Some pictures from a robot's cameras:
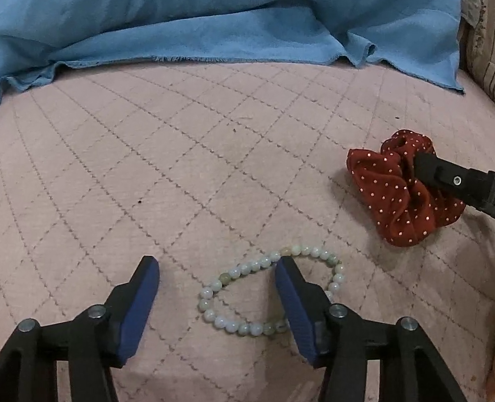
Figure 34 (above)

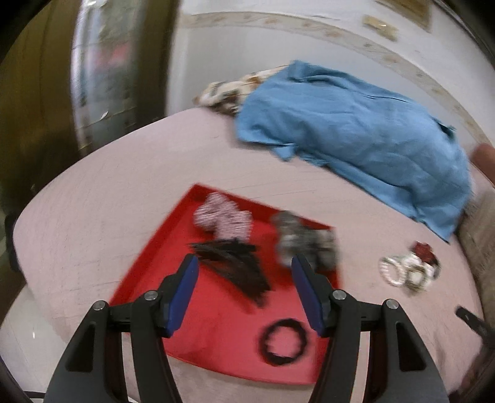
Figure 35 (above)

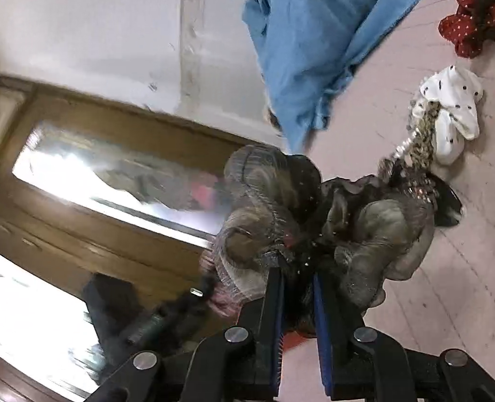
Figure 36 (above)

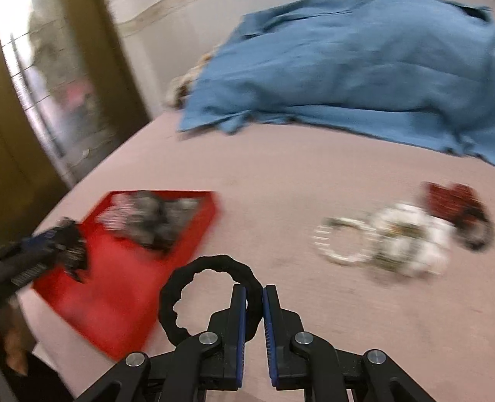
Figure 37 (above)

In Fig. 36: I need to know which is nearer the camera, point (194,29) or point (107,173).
Point (194,29).
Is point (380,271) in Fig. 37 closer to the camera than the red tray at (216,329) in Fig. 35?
No.
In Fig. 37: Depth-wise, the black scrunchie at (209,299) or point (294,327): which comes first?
Point (294,327).
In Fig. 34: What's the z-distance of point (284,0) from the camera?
25.1 centimeters.
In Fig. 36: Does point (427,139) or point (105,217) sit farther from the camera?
Point (105,217).
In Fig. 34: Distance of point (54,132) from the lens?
17.4 centimeters.
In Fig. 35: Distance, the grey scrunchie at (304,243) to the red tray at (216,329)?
14.4 centimeters.
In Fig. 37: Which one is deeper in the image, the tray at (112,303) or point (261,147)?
Point (261,147).
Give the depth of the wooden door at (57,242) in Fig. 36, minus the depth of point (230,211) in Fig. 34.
105.7 centimeters.
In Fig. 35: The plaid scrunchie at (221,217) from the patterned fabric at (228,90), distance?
61.2 centimeters.
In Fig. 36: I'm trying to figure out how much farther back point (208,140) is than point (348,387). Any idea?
143.4 centimeters.
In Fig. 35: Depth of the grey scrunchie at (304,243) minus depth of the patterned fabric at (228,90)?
-41.3 centimeters.
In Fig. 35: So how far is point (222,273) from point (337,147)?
51.1 centimeters.
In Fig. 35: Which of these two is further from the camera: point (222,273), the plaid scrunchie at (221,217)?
The plaid scrunchie at (221,217).
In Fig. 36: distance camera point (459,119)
16.2 centimeters.
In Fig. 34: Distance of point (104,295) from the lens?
10.7 centimeters.
